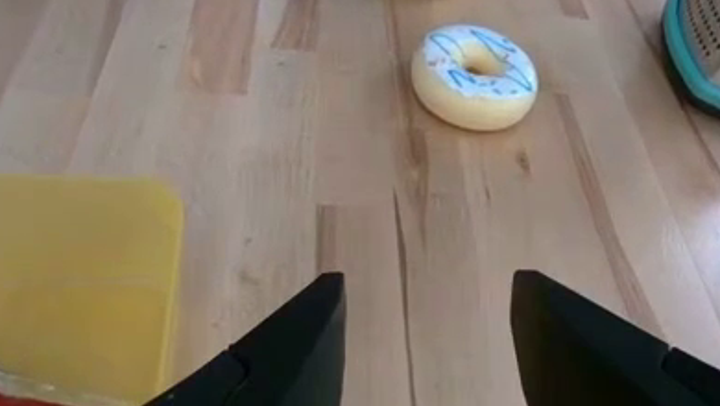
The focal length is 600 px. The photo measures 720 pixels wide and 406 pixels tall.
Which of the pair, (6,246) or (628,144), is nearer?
(6,246)

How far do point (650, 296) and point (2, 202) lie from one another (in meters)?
0.314

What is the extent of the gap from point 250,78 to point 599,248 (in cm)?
23.5

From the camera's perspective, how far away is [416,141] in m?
0.370

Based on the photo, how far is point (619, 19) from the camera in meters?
0.490

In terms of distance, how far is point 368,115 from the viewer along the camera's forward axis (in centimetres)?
37.7

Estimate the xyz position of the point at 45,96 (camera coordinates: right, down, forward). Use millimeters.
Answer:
(-179, -61, 349)

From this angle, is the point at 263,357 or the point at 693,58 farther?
the point at 693,58

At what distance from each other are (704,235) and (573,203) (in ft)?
0.274

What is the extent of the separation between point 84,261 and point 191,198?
67 mm

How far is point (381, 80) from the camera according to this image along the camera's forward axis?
0.399 metres

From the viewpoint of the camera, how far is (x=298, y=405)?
6.8 cm

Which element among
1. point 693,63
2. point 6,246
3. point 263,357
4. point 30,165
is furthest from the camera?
point 693,63

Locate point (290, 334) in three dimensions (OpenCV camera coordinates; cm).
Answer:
(-0.9, 1.7, 7.8)

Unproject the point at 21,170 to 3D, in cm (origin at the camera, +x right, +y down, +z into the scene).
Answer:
(-17.4, -1.7, 31.5)

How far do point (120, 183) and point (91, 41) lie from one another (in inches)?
7.47

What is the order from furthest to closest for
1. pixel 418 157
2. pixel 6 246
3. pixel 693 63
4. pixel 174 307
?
pixel 693 63 > pixel 418 157 > pixel 174 307 > pixel 6 246

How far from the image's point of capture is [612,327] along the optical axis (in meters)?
0.080

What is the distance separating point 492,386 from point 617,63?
291 mm

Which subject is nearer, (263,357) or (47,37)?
(263,357)

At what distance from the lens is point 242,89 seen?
37.5 centimetres

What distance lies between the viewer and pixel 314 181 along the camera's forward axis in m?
0.339

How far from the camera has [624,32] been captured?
18.88 inches
